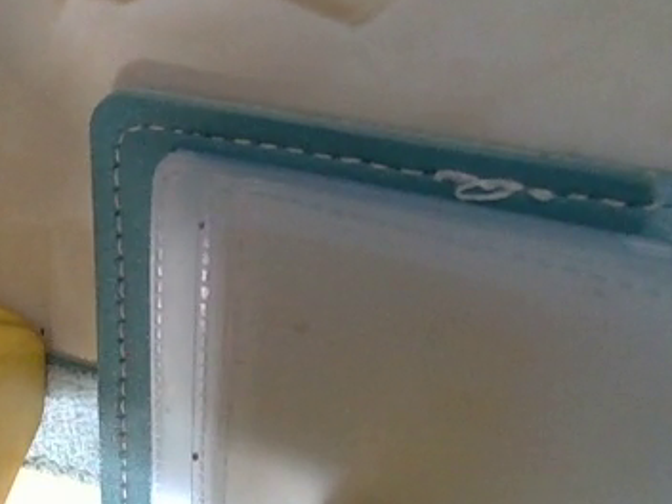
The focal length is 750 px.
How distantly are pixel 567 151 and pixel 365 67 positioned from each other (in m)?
0.021

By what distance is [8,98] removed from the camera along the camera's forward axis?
9.0 cm

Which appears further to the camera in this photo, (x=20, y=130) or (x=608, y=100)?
(x=20, y=130)

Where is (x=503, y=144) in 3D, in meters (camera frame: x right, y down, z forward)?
(0.016, -0.010, 0.075)

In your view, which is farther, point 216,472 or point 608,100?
point 216,472

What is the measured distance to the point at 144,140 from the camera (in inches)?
3.34

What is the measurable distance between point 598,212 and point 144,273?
0.050 metres

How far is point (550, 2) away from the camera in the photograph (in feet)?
0.227

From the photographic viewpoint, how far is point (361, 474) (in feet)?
0.289

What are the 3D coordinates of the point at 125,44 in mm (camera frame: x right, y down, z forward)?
(-24, -23, 83)

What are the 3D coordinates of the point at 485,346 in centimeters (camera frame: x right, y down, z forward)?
(1.5, 1.0, 7.9)

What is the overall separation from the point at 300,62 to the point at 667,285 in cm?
4.1

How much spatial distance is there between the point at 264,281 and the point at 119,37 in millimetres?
32

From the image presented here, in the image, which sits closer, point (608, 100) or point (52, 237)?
point (608, 100)

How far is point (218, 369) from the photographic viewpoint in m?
0.090

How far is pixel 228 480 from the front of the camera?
95 millimetres

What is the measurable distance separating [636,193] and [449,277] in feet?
0.061

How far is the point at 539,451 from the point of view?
81 mm

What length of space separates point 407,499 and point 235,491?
0.023 metres

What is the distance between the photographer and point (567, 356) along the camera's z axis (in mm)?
78

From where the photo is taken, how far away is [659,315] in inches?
2.92
